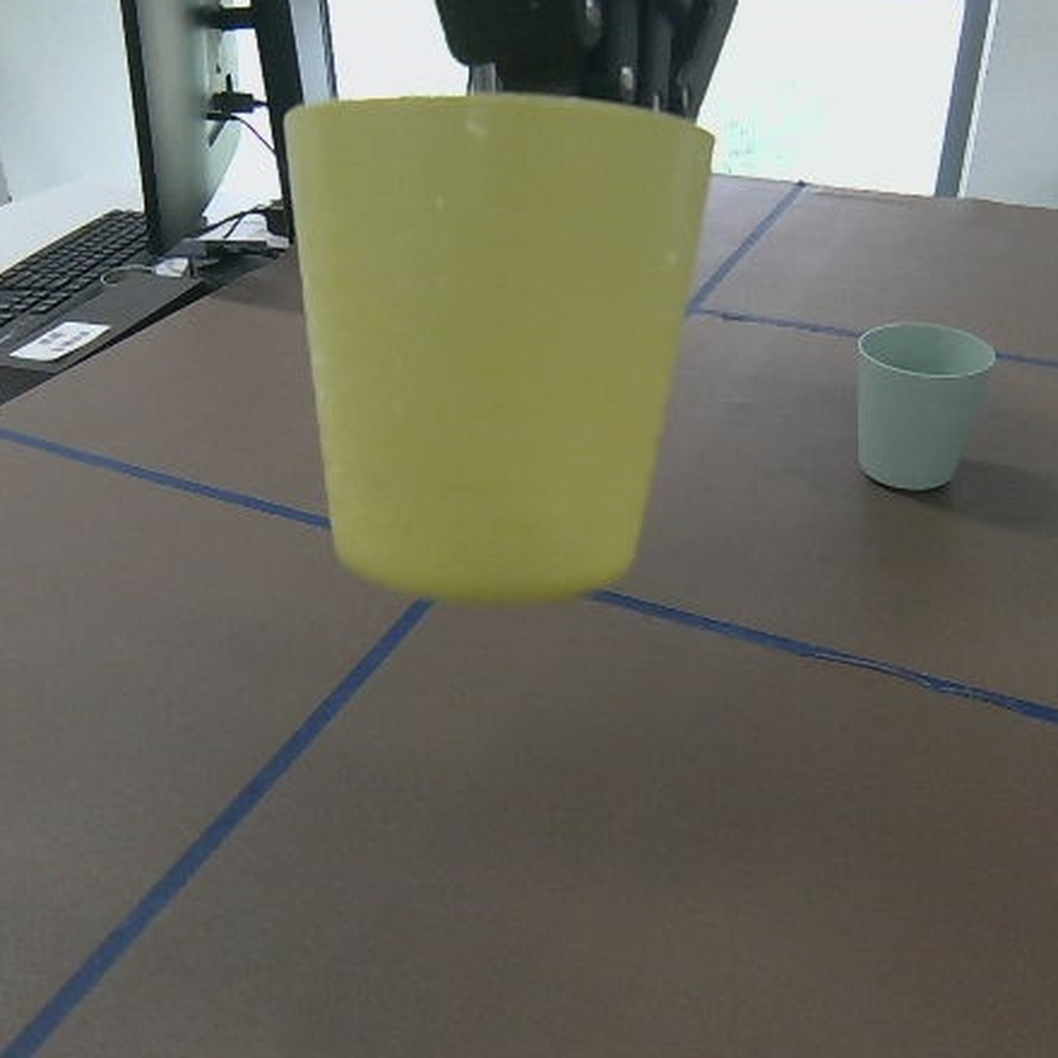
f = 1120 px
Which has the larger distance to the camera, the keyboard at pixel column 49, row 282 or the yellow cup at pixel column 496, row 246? The keyboard
